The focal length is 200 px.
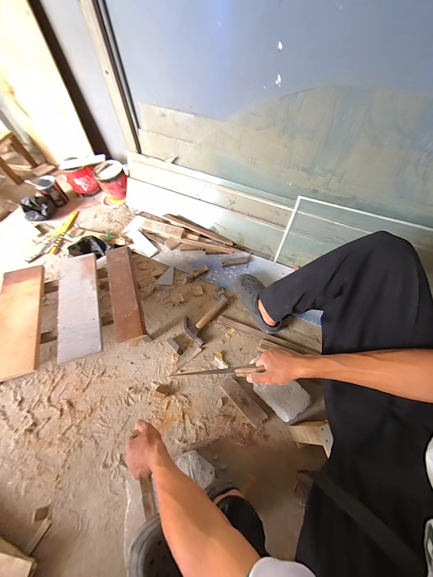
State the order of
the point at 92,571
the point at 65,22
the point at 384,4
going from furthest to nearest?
the point at 65,22 → the point at 92,571 → the point at 384,4

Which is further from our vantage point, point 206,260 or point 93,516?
point 206,260

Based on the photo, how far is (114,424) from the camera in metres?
0.679

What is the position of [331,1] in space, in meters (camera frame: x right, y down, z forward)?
(0.209, -0.523, 0.373)

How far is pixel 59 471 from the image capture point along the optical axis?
0.622 metres

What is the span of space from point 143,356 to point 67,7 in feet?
4.059

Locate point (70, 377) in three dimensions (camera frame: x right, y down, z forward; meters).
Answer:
(-0.529, 0.323, 0.740)

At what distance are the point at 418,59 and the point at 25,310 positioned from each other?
126.0 cm

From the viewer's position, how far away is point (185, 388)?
72.7 centimetres

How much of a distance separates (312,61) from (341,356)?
0.803 metres

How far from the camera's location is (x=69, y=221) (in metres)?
1.094

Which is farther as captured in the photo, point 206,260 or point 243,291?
point 206,260

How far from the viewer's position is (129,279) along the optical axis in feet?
2.234

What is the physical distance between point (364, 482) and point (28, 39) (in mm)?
1669

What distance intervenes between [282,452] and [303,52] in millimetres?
1160

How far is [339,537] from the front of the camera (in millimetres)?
282

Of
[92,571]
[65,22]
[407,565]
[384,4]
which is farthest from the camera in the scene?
[65,22]

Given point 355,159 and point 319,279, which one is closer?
point 319,279

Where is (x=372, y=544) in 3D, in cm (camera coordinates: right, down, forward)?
(20.2, 33.1, 26.4)

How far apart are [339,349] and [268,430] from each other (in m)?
0.423

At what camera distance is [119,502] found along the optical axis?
584 millimetres

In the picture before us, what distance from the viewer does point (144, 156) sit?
102.2cm

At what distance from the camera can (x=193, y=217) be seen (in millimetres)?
1073
